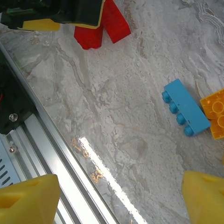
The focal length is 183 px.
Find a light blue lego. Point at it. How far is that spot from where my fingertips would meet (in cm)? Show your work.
Where the fingertips would meet: at (120, 181), depth ≈ 9.3 cm
Light blue lego: at (186, 113), depth ≈ 19.6 cm
Forward = object depth - fingertip depth = 19.6 - 9.3 = 10.3 cm
Right of the fingertips ≈ 7.3 cm
Down from the fingertips ≈ -3.4 cm
Distance = √(forward² + right² + down²) = √(10.3² + 7.3² + (-3.4)²) = 13.1 cm
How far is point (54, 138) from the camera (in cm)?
27.0
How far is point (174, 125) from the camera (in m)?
0.226
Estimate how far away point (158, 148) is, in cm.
22.5
